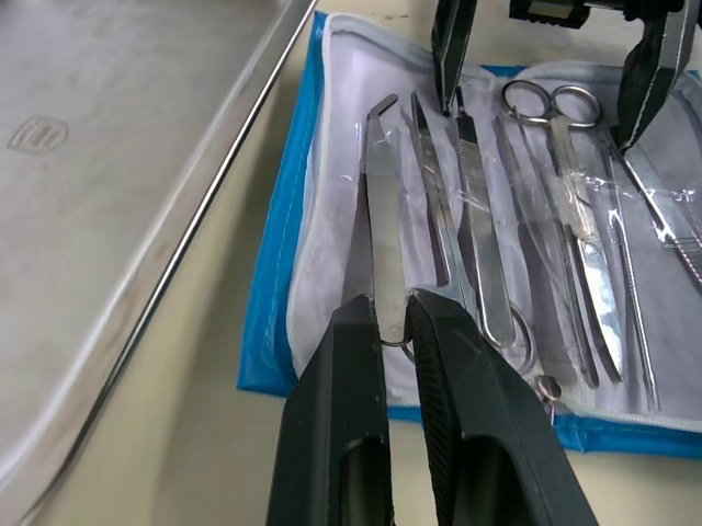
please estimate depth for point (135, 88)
Somewhere near 200 mm.

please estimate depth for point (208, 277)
Somewhere near 150 mm.

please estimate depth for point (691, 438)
Somewhere near 113 mm.

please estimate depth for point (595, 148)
Somewhere near 169 mm.

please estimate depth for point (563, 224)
Somewhere near 146 mm.

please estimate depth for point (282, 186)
Somewhere near 125 mm.

